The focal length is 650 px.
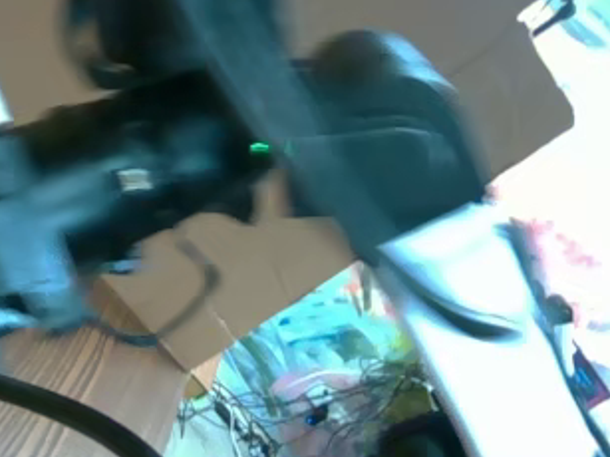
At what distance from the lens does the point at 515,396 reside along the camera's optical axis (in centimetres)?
31.7

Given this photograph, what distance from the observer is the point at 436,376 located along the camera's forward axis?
310 millimetres

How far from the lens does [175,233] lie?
909mm

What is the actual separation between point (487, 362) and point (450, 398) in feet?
0.088

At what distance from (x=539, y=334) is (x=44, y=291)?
0.725ft

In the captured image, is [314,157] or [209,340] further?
[209,340]

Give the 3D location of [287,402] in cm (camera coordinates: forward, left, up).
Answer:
(265.9, 8.0, -72.4)

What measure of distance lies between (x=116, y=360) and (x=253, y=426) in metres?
1.892

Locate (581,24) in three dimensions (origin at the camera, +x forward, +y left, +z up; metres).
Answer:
(2.390, -0.918, 0.684)

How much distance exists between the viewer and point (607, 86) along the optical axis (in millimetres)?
2416

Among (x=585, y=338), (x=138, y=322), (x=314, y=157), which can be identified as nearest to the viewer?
(x=314, y=157)

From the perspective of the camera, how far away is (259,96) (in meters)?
0.221

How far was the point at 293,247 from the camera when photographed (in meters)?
0.910

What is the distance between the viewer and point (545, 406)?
1.059ft

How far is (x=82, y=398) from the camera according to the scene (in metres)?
0.746

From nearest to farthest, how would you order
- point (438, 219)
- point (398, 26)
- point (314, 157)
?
point (314, 157) → point (438, 219) → point (398, 26)

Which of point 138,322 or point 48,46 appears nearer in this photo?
point 48,46

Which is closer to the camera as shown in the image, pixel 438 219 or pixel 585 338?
pixel 438 219

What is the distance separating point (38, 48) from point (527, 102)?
0.620 metres

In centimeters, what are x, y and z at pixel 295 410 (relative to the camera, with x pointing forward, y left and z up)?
(266.8, 4.7, -75.9)

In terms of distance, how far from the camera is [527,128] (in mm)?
862

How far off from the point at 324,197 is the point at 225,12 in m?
0.070

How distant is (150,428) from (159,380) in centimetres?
9.6
